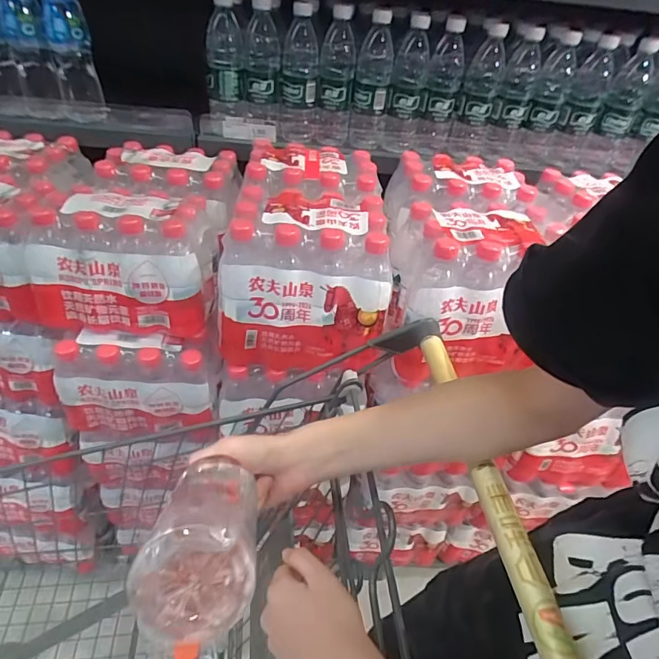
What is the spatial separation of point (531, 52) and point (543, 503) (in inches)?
34.25

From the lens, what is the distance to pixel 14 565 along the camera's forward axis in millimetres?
775

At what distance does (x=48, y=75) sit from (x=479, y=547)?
1342 millimetres

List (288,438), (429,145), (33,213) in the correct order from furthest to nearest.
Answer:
(429,145) > (33,213) > (288,438)

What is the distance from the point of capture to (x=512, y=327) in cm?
33.3

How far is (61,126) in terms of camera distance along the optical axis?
33.29 inches

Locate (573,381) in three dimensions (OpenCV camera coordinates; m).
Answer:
(0.171, 0.037, 0.318)

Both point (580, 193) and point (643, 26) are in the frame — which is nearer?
point (580, 193)

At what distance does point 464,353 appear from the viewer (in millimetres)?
677

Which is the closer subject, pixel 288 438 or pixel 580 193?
pixel 288 438

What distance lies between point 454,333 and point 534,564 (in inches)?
13.81

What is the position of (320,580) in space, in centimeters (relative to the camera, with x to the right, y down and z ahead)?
(-0.8, 20.5, 37.0)

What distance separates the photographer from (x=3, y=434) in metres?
0.852

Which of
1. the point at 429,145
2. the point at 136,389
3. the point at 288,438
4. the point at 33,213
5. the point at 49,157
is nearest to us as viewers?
the point at 288,438

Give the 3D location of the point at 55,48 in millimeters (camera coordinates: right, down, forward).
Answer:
(-468, -481, 776)

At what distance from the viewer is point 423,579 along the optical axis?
126.2 cm

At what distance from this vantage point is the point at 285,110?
86.7 cm

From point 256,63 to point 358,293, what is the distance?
49.2 cm

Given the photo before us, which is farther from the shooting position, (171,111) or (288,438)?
(171,111)

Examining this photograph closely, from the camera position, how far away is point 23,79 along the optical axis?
0.810m

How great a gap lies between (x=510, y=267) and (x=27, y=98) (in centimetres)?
89.9

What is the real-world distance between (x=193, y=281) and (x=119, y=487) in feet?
1.734

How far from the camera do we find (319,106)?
0.872 metres
